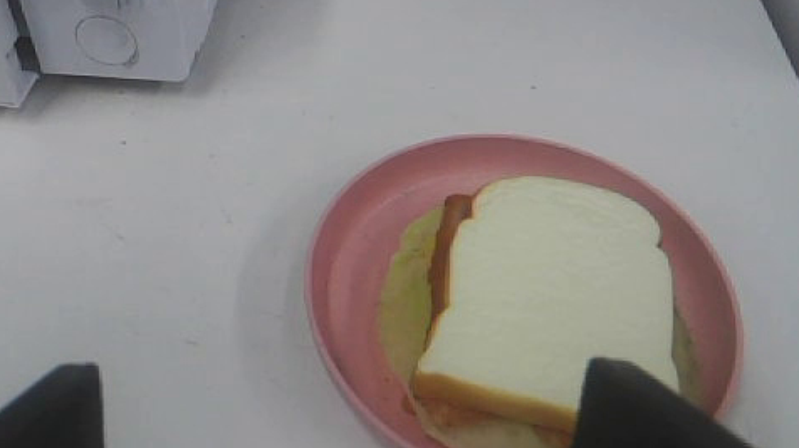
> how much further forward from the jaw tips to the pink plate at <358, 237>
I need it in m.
0.316 m
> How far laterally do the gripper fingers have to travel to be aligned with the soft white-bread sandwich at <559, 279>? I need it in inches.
4.2 in to the right
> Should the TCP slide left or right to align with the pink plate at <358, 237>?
right
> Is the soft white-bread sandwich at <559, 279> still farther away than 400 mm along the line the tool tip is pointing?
no
